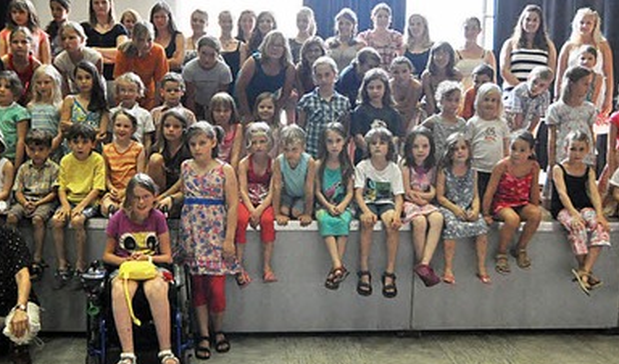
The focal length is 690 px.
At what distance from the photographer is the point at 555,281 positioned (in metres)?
3.97

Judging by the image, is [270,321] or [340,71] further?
[340,71]

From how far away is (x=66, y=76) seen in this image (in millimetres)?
4939

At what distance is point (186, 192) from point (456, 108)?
176 cm

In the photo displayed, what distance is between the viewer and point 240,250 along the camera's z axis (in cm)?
375

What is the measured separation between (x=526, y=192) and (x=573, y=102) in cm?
81

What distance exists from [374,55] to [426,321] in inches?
73.1

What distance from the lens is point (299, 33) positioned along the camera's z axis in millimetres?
5831

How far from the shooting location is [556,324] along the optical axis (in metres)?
3.99

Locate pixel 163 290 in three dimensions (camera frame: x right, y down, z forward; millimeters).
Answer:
(-650, 487, 3143)

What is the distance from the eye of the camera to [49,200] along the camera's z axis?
3810 mm

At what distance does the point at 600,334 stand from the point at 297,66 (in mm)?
2679

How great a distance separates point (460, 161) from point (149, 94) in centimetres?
223

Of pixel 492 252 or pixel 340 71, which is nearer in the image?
pixel 492 252

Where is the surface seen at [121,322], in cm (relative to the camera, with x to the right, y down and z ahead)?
(-82, 62, 310)

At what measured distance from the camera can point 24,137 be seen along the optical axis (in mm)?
4067

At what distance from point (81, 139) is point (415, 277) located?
198 cm

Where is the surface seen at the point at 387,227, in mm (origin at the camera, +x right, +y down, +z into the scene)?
(430, 251, 3756)

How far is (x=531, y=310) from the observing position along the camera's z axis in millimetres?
3974

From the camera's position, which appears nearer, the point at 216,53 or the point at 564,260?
the point at 564,260

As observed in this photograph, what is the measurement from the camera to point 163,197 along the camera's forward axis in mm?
3843
